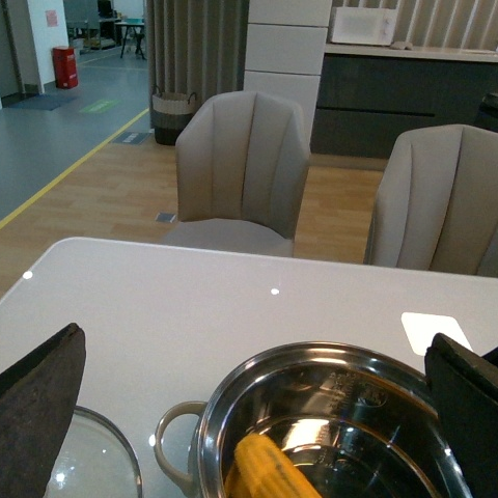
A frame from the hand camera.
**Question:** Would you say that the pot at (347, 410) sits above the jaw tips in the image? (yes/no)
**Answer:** No

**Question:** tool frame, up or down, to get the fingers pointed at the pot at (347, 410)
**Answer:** Down

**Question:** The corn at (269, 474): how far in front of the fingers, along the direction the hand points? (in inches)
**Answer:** 3 inches

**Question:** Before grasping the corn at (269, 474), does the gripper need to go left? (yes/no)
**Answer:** No

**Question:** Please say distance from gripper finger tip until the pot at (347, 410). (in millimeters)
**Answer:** 339 millimeters

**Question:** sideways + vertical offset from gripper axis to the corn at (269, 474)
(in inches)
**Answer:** 1 inch to the right, 7 inches down

